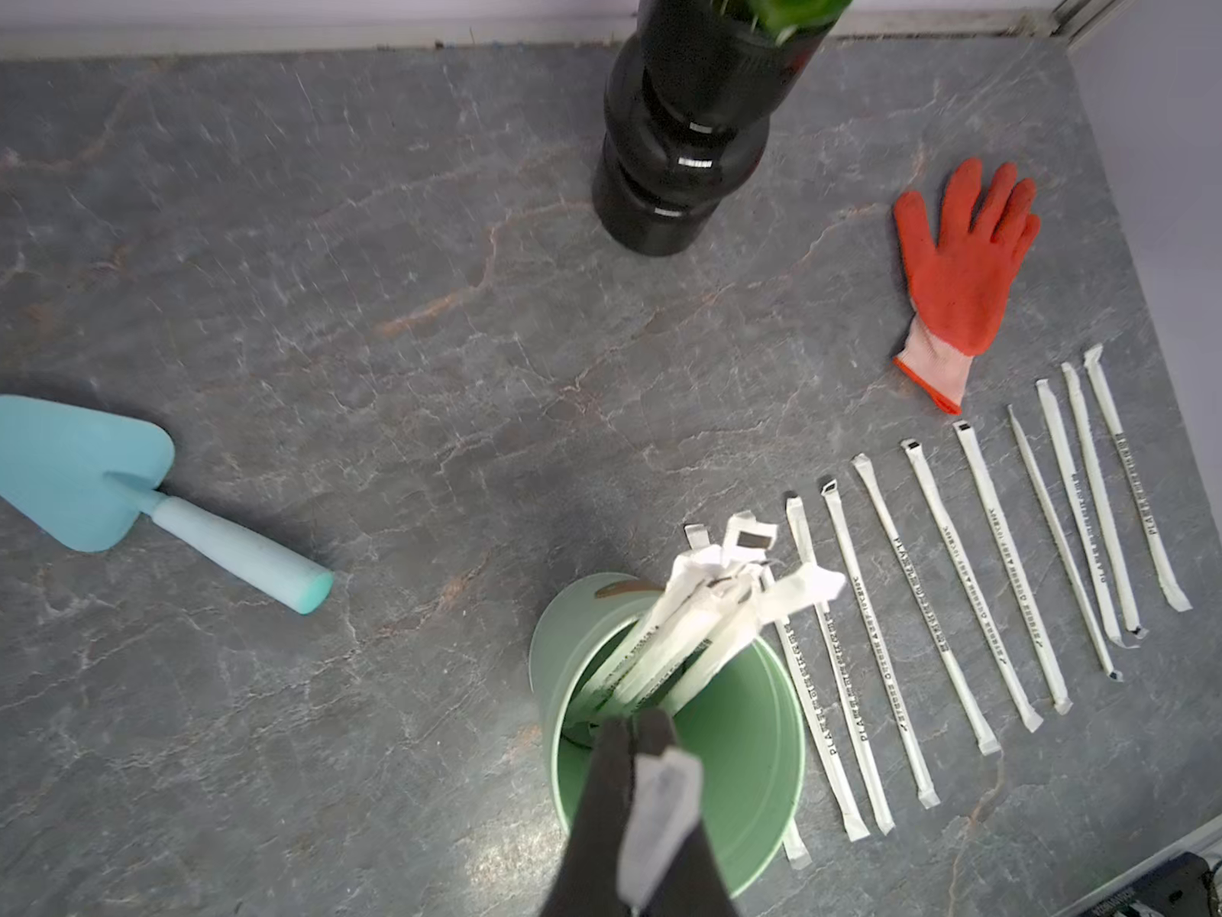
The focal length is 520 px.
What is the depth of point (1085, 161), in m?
0.51
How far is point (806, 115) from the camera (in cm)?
44.5
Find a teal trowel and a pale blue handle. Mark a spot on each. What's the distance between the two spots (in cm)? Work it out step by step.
Teal trowel: pixel (78, 466), depth ≈ 28.9 cm
Pale blue handle: pixel (261, 562), depth ≈ 28.8 cm
Offset across the image ≈ 11.6 cm
Depth offset = 28.9 − 28.8 = 0.1 cm
Total distance = √(offset across the image² + depth offset²) = √(11.6² + 0.1²) = 11.6 cm
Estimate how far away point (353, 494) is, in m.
0.33
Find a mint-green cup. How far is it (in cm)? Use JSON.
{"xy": [755, 762], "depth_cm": 23.1}
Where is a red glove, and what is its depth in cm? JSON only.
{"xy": [964, 269], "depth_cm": 44.4}
